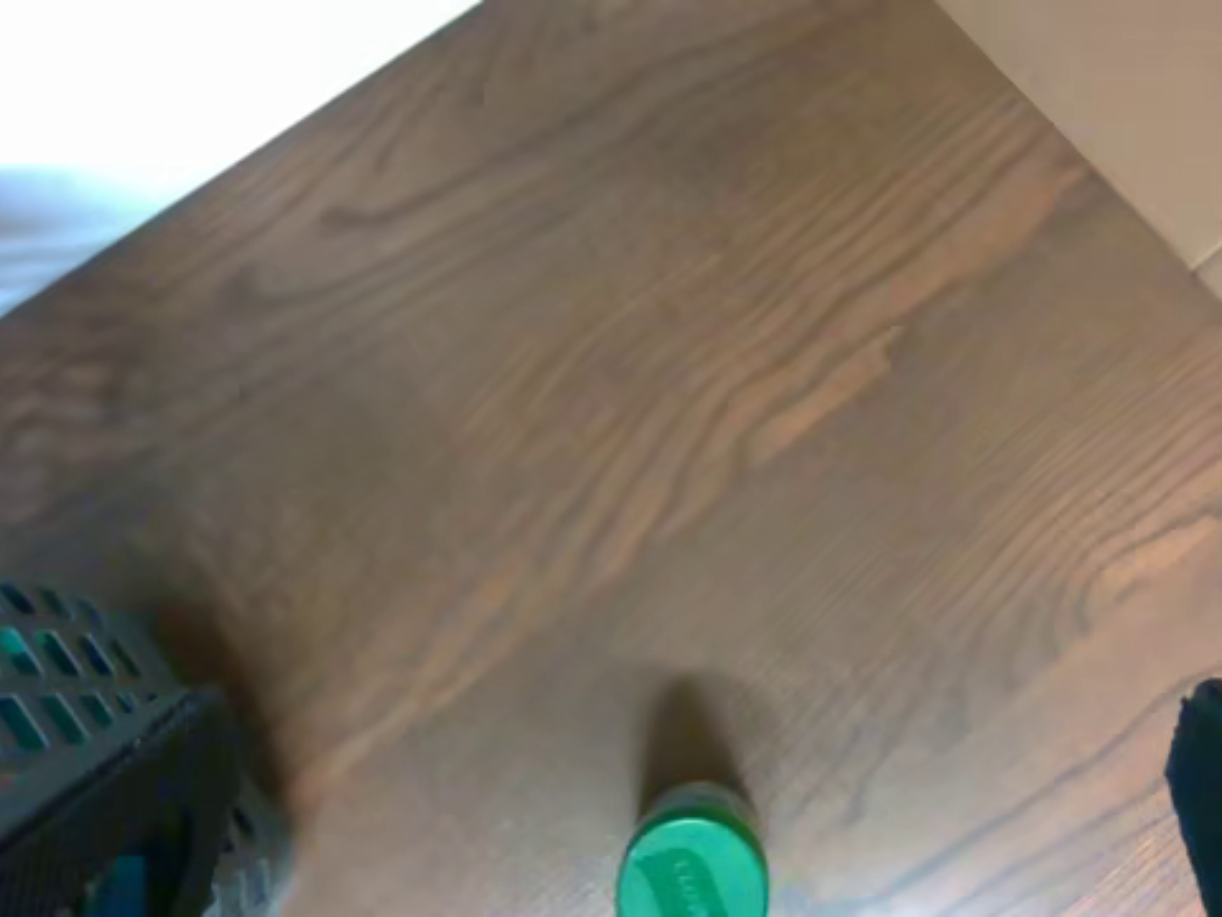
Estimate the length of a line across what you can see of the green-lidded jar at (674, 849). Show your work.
Physical size ≈ 5.7 cm
Endpoints: (627, 849), (759, 849)
Size in the image = 759 − 627 = 132 px
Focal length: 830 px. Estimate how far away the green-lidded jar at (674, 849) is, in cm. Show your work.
Depth = focal length × physical size / size in the image = 830 × 5.7 / 132 = 35.8 cm
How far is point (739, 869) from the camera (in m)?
0.35
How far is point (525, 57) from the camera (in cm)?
52.5
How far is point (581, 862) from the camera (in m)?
0.43
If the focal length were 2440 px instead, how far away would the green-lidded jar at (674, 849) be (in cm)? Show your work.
Depth = focal length × physical size / size in the image = 2440 × 5.7 / 132 = 105.4 cm
